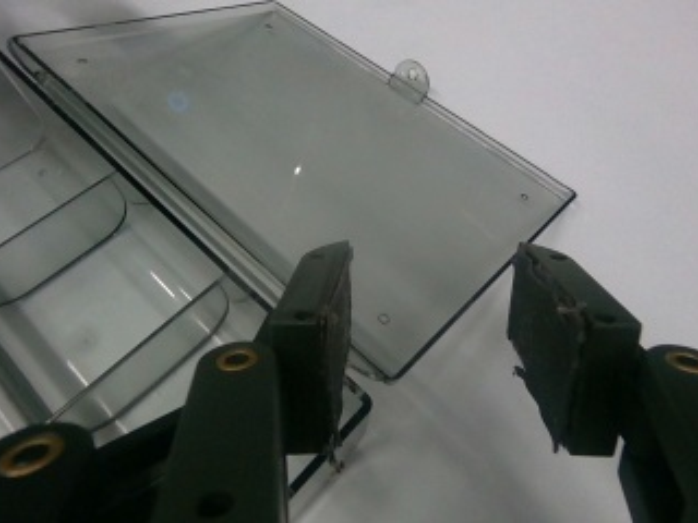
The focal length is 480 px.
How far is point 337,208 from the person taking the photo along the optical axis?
0.623 ft

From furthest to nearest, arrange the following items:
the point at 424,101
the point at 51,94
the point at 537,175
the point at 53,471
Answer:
the point at 424,101
the point at 537,175
the point at 51,94
the point at 53,471

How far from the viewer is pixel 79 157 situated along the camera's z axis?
0.20m

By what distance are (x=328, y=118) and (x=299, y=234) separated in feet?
0.20

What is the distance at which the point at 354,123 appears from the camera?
21.3 centimetres

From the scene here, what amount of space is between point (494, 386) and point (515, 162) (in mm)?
100

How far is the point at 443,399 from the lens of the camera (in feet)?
0.50

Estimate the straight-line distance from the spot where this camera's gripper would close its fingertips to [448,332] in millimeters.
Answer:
58

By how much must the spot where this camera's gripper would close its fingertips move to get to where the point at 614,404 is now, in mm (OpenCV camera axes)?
(24, 16, -40)

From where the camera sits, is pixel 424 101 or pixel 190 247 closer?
pixel 190 247

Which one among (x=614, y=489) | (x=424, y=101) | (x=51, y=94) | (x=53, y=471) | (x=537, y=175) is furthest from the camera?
(x=424, y=101)

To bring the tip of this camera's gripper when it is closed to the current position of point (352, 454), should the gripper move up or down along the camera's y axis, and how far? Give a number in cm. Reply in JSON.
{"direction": "down", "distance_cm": 5.3}

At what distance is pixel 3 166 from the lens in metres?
0.20

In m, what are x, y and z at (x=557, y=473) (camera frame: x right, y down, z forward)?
(0.064, 0.065, 0.141)

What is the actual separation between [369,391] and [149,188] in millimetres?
91

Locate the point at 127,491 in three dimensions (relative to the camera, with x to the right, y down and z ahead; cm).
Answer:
(-2.9, 3.0, 6.4)

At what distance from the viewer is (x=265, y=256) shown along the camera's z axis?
18.0cm

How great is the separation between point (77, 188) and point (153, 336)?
0.09 meters

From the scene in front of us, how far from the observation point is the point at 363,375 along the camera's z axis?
0.513ft

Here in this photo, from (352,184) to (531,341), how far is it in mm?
119

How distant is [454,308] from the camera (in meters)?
0.17

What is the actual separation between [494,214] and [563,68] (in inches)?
4.02

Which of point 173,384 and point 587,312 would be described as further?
point 173,384

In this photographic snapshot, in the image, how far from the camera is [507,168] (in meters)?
0.20

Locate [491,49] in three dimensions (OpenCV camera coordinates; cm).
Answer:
(7.3, -10.9, 23.7)

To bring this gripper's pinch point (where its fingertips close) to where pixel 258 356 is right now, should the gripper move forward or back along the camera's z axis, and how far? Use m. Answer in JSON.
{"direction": "back", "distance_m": 0.039}

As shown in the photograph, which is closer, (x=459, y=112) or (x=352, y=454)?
(x=352, y=454)
